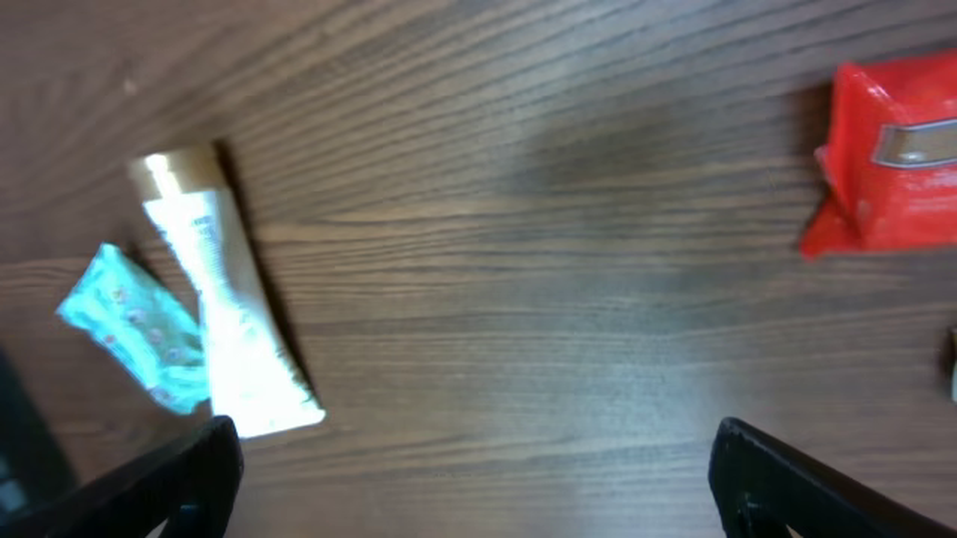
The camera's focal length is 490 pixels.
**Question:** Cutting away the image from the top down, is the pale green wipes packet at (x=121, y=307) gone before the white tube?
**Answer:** Yes

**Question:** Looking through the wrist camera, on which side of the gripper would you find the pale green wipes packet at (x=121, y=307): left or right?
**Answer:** Left

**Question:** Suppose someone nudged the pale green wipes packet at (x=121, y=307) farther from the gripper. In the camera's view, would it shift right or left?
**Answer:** Left

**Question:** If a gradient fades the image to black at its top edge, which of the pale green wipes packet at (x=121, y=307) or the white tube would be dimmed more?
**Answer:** The pale green wipes packet

